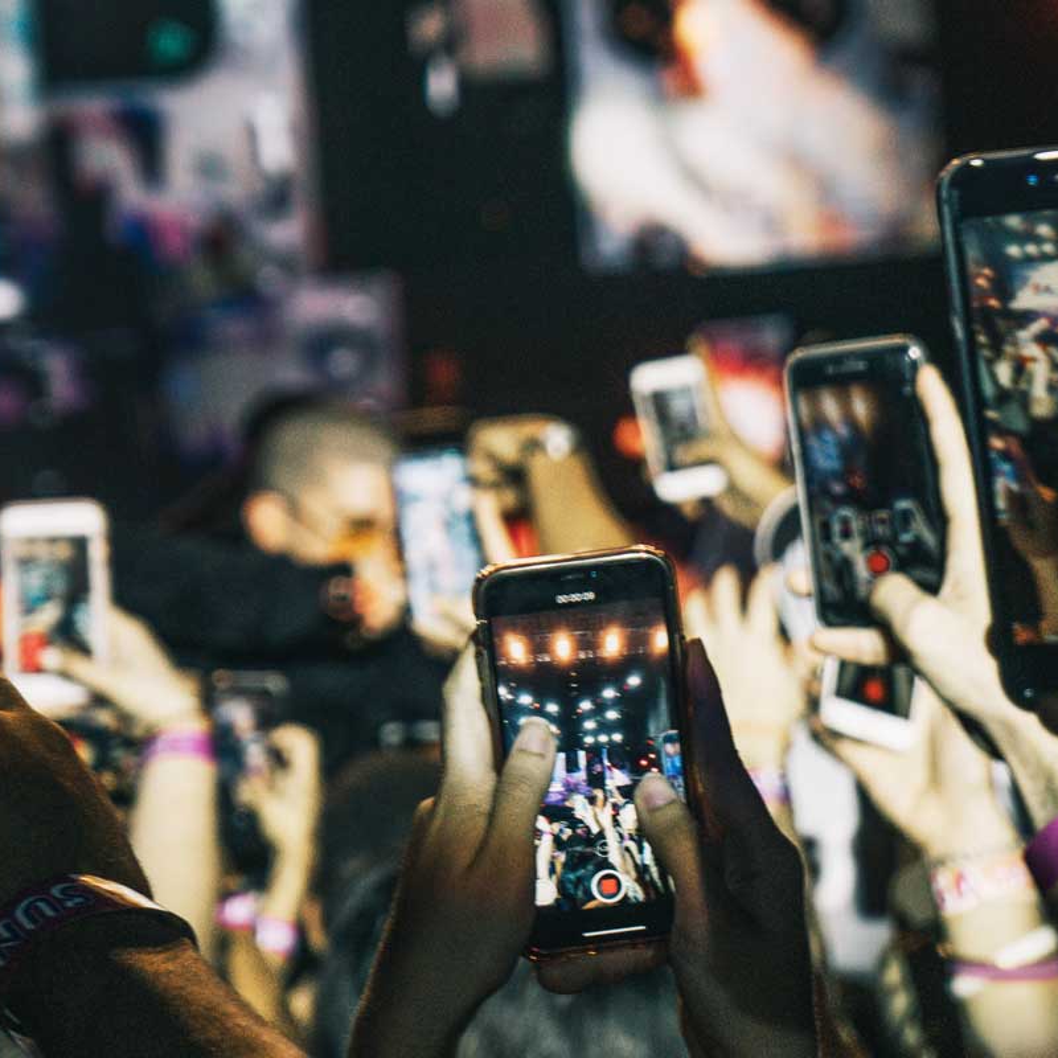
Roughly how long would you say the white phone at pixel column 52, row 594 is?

Estimated 13.6 cm.

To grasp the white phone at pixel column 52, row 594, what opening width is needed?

Something like 6.9 cm.

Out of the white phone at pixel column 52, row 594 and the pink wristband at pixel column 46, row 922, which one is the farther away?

The white phone is further away.

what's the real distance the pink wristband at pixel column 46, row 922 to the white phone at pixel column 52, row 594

Estimated: 56.7 cm.

